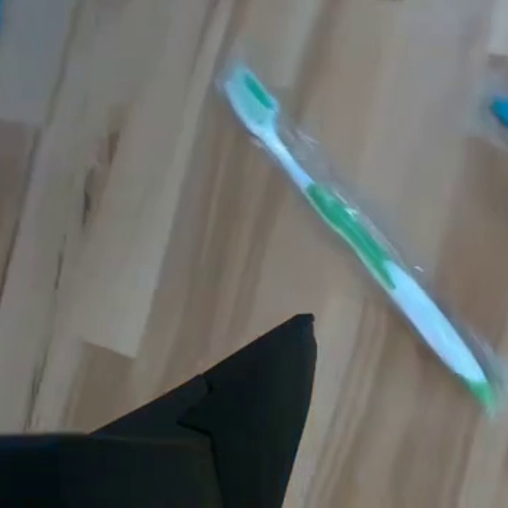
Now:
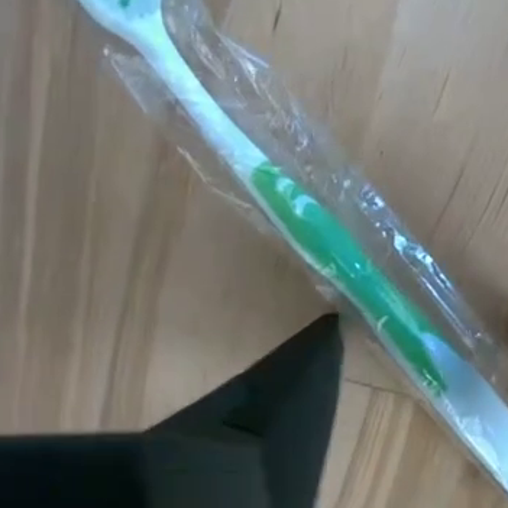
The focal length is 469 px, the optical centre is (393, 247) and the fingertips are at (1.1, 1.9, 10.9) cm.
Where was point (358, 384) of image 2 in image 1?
[355, 298]
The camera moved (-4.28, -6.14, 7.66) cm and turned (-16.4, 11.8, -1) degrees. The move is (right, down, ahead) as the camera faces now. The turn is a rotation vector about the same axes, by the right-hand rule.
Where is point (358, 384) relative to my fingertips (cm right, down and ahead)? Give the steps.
Same point in image 1: (355, 298)
Lens distortion: small
Without the rotation = (355, 298) rotated by (16.4, -11.8, 1) degrees = (253, 160)
Shift in y = 160 - 384 = -224 px
Pixels from centre = 160 - 247 = -87 px
Depth = (focal length * move down - pixels from centre * move ahead) / shift = (469 * (-6.14) - (-87) * 7.66) / (-224) = (-2879.66 - (-666.42)) / (-224) = -2213.24 / (-224) = 9.9 cm
Right of the camera = (x - centre x) * depth / focal length = (358 - 393) * 9.9 / 469 = -0.7 cm
Down from the camera = (y - centre y) * depth / focal length = (384 - 247) * 9.9 / 469 = 2.9 cm
From the fingertips = (right, down, depth) - fingertips = (-0.7, 2.9, 9.9) - (1.1, 1.9, 10.9) = (-1.8, 1.0, -1.0) cm
Would closing now pinch that exact spot? yes
